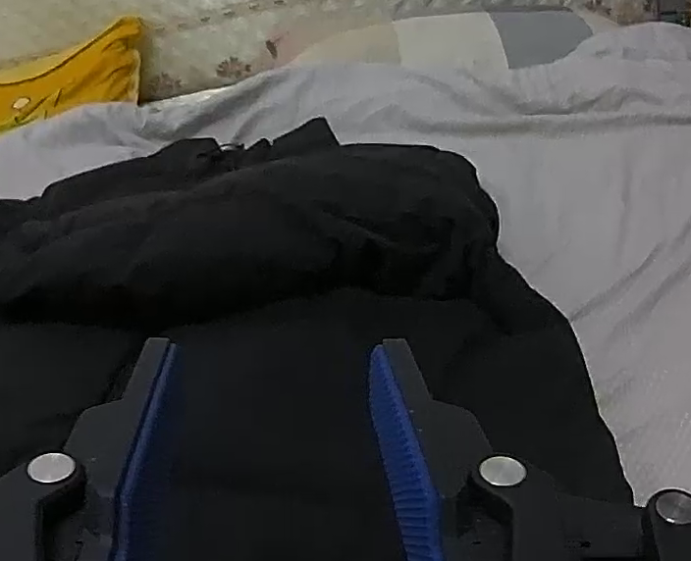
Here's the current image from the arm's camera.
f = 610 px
Operator: Find the depth of the spot at (187,242). Measure in mm. Reply in plain English.
Robot: It's roughly 404 millimeters from the lens.
Operator: How far off is the spot at (187,242) from the spot at (679,386), in mm? Reply in plain English.
Robot: Somewhere around 335 millimeters.
Operator: how far away is the spot at (618,265) from the camera in this shot
Measure in mm. Reply in plain English.
Robot: I'd say 459 millimeters.
